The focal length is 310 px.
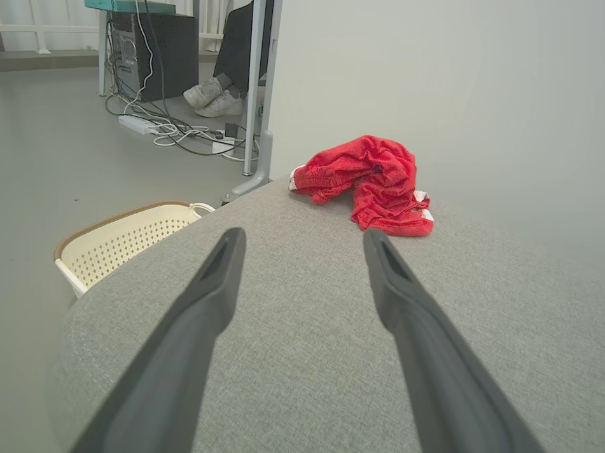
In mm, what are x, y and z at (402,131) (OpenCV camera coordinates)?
(256, -245, 781)

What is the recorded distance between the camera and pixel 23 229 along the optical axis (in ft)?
2.934

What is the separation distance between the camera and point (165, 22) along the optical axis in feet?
5.529

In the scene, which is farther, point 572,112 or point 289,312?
point 572,112

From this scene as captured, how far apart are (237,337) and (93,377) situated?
0.328ft

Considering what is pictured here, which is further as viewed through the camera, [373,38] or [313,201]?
[373,38]

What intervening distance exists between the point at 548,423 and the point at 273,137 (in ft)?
3.183

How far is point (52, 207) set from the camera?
0.986 m

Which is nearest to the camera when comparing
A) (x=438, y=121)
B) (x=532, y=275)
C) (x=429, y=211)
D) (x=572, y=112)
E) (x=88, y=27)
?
(x=532, y=275)

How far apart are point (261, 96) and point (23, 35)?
2.243 meters

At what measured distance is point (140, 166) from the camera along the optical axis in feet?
4.090

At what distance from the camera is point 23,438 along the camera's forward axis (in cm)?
48.9

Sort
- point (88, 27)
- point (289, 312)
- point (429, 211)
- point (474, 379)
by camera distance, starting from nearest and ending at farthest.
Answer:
point (474, 379) → point (289, 312) → point (429, 211) → point (88, 27)

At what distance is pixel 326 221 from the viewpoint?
0.397m

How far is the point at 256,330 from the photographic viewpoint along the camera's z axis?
0.852ft

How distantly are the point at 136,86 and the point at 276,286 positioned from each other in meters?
1.871

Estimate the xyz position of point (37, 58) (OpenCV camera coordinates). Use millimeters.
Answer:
(-1871, -1184, 2152)

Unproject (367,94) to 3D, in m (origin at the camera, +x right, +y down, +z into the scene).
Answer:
(0.169, -0.346, 0.794)

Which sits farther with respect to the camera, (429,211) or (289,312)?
(429,211)

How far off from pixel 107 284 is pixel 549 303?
431 mm

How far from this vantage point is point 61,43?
7.426ft

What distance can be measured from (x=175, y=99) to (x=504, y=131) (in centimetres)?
183.7

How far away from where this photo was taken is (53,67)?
2.263 metres
